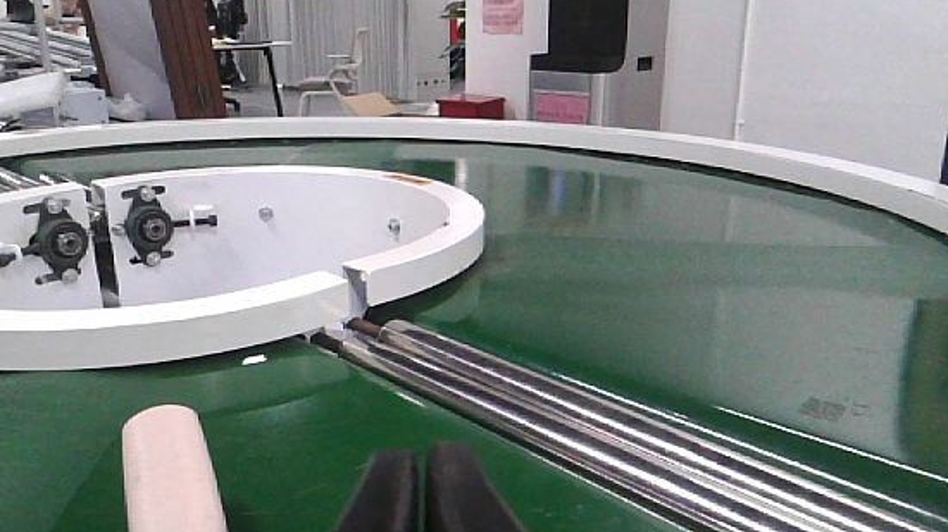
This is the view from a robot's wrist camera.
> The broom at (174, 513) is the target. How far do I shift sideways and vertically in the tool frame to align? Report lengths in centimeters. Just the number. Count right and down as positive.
[-9.8, 14.2]
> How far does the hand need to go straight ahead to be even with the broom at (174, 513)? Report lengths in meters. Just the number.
0.200
